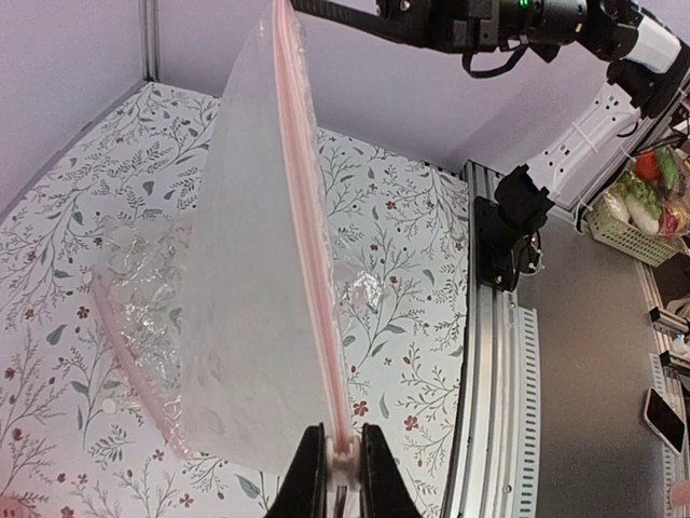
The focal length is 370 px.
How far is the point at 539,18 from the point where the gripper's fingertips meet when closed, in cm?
25.4

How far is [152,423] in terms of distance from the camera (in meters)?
0.324

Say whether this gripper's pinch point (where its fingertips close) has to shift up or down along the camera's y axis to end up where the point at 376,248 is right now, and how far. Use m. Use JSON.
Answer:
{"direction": "up", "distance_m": 0.060}

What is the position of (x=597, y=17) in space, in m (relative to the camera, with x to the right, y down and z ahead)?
(0.188, -0.173, 0.184)

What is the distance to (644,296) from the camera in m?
0.644

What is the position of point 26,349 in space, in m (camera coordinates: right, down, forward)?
(-0.376, 0.113, 0.317)

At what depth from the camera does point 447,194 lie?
2.128ft

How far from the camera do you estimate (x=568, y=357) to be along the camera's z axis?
1.626 ft

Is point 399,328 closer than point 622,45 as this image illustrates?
No

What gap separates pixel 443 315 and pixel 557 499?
1.027 ft

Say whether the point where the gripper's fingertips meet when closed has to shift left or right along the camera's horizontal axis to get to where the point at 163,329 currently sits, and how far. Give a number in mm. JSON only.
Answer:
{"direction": "left", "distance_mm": 205}

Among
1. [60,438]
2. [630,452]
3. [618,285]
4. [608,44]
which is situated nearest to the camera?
[608,44]

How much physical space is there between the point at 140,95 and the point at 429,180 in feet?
1.981

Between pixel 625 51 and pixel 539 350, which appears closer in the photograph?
pixel 625 51

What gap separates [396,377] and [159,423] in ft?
0.905

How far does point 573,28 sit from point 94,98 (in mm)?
751

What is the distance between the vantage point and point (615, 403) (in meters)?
0.462

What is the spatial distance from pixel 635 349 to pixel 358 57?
2.536 feet

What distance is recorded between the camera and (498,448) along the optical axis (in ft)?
1.280

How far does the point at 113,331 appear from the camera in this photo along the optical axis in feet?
1.155

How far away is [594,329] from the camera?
54.4cm

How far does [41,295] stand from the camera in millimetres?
359

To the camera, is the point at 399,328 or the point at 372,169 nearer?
the point at 399,328

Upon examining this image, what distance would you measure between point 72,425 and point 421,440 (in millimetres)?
391

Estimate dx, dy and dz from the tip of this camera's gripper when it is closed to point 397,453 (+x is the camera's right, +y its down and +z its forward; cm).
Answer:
(6.2, 17.0, 27.2)

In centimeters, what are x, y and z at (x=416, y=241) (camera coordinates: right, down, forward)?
(11.6, -2.0, 56.0)

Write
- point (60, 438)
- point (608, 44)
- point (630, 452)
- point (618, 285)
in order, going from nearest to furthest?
1. point (608, 44)
2. point (60, 438)
3. point (630, 452)
4. point (618, 285)
